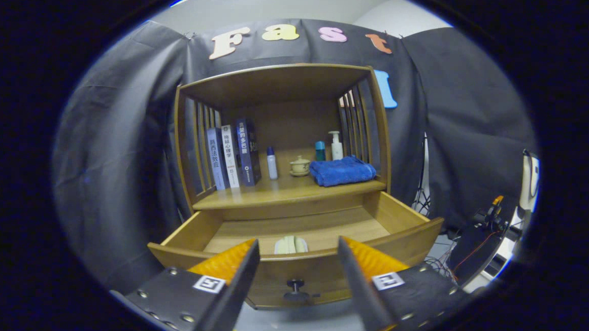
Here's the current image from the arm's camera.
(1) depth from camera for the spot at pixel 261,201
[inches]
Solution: Approx. 14.9 in
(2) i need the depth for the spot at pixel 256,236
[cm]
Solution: Approx. 39.8 cm
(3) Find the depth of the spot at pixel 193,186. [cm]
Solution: Approx. 39.1 cm
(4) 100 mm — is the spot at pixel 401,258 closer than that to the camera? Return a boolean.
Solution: False
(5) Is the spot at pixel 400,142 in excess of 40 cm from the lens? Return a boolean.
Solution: True
